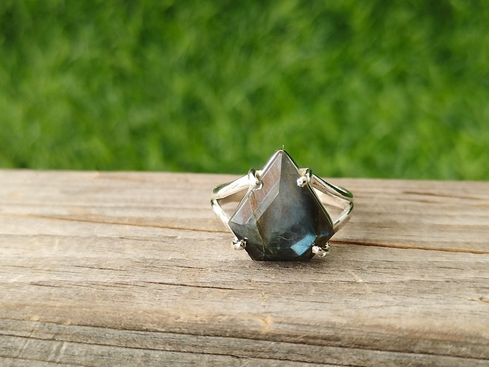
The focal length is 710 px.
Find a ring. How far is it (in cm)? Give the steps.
Pixel: (282, 210)
Edges: (212, 205), (350, 215)
Size in the image = √((350 - 212)² + (215 - 205)²) = 138 px
Real size ≈ 2.0 cm
Distance from the camera = focal length · real size / size in the image = 710 · 2.0 / 138 = 10.3 cm
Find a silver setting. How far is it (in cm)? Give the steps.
Pixel: (304, 180)
Edges: (212, 196), (352, 204)
Size in the image = √((352 - 212)² + (204 - 196)²) = 140 px
Real size ≈ 2.2 cm
Distance from the camera = focal length · real size / size in the image = 710 · 2.2 / 140 = 11.2 cm
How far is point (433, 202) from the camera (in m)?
0.13
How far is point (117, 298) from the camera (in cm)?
10.0
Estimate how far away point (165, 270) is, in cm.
10.5
